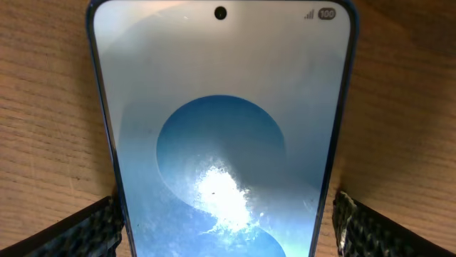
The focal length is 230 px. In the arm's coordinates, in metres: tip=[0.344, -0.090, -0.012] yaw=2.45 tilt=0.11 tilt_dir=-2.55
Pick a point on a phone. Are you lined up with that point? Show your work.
Phone: pixel (221, 143)
Going straight down, the gripper lands at: (227, 210)
Error right in the picture ≈ -0.002 m
Error up in the picture ≈ 0.034 m
Picture right, in the arm's axes = (cos(yaw), sin(yaw)) = (cos(2.45), sin(2.45)) = (-0.770, 0.638)
Picture up, in the arm's axes = (-sin(yaw), cos(yaw)) = (-0.638, -0.770)
Move = error right · picture right + error up · picture up = -0.002 · (-0.770, 0.638) + 0.034 · (-0.638, -0.770) = (-0.020, -0.027) m
Goal = tip + move = (0.344, -0.090) + (-0.020, -0.027) = (0.324, -0.117) m
Length of the move = √((-0.020)² + (-0.027)²) = 0.034 m
Lined up (within 0.02 m)? 0.034 ≥ 0.02, so no
